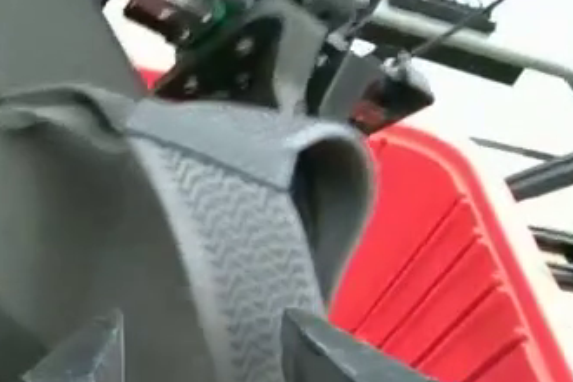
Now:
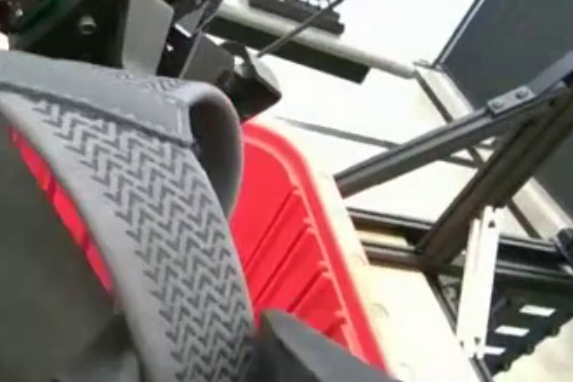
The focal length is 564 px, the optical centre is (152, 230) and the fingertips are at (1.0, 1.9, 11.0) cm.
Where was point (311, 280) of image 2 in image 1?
[483, 293]
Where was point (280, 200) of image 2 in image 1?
[444, 208]
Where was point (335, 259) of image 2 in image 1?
[514, 272]
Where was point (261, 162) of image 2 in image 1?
[422, 168]
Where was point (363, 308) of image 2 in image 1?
[550, 327]
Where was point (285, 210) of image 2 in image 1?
[449, 219]
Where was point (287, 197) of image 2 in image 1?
[452, 205]
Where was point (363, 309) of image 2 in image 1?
[550, 329]
